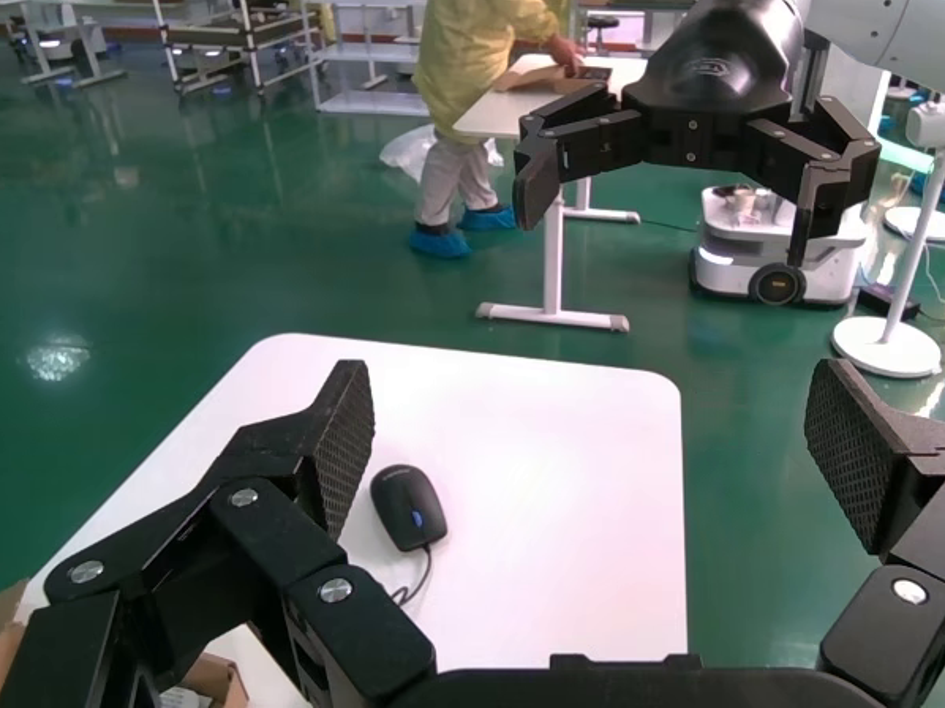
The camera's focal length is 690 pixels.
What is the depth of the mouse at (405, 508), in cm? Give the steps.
Real span ≈ 6.0 cm
Edges: (381, 521), (436, 493)
Span in pixels = √((436 − 381)² + (521 − 493)²) = 62 px
Distance from the camera = focal length × real span / span in pixels = 690 × 6.0 / 62 = 66.8 cm
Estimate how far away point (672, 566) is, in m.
0.670
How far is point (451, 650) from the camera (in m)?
0.584
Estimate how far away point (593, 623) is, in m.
0.614
